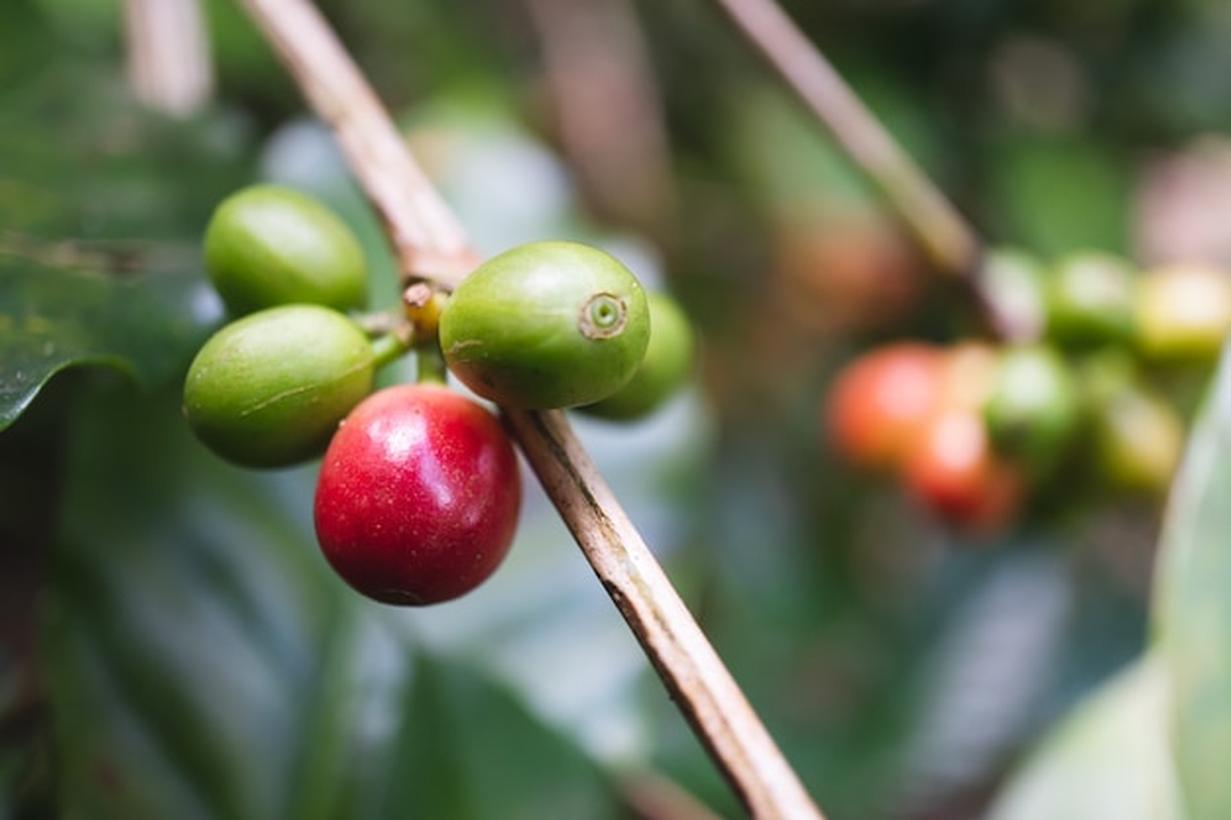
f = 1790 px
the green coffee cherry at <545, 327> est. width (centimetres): 1.1
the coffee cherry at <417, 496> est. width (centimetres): 1.4
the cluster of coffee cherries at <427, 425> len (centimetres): 3.4
